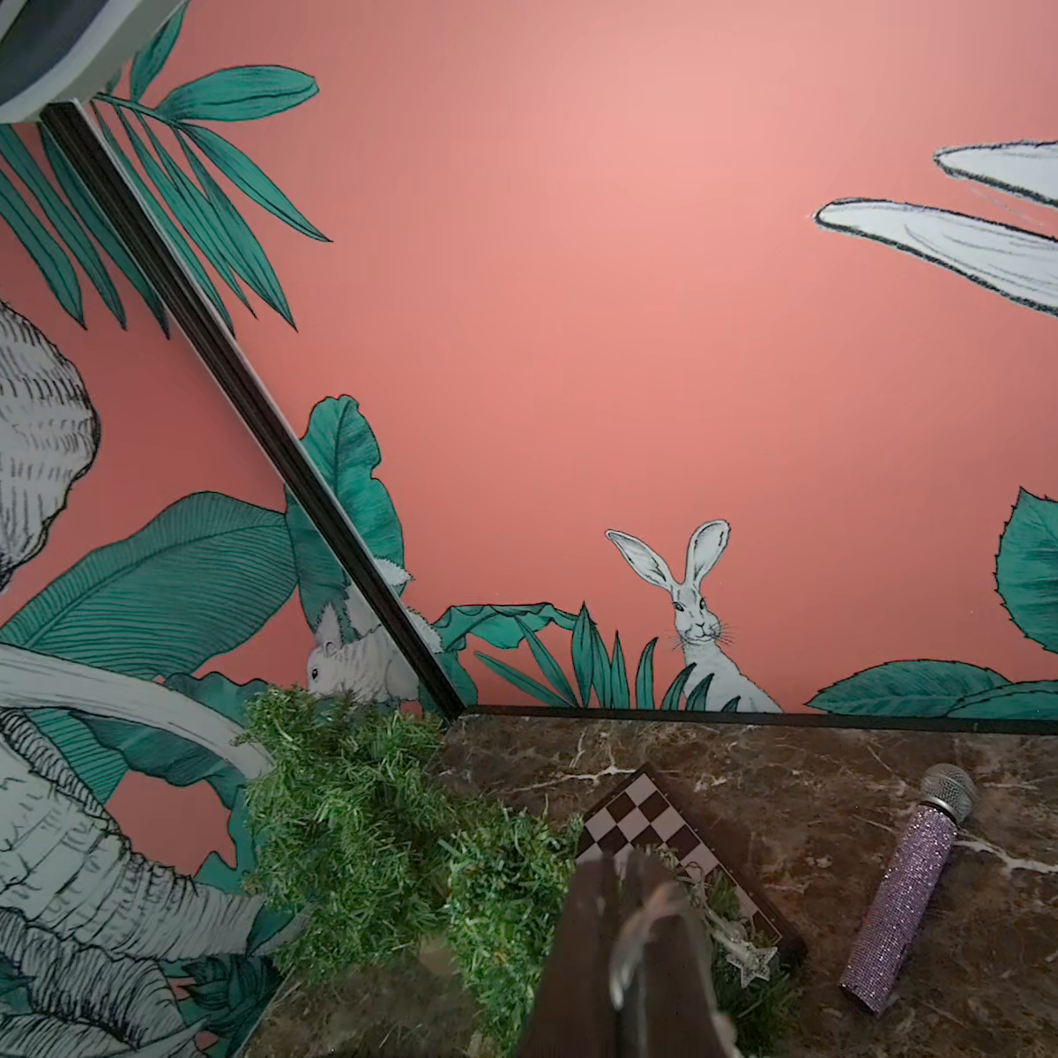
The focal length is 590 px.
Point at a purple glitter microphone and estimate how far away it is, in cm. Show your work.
Position in the image: (911, 888)
Opposite edges: (859, 1001), (959, 767)
Size in pixels = sqrt((959 - 859)^2 + (1001 - 767)^2) = 254 px
Actual size: about 23.1 cm
Depth = focal length * actual size / size in pixels = 590 * 23.1 / 254 = 53.7 cm
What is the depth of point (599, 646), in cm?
90.9
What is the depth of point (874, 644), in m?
0.724
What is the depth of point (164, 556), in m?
0.748
